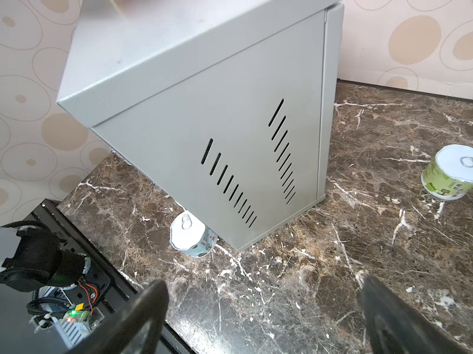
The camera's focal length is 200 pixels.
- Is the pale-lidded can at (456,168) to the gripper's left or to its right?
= right
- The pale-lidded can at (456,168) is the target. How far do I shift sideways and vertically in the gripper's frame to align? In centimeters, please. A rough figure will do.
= 33 right, then 6 down
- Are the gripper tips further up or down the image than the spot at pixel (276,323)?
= up
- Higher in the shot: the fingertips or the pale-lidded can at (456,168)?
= the pale-lidded can at (456,168)
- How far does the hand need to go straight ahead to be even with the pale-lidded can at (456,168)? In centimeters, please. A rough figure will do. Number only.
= 24
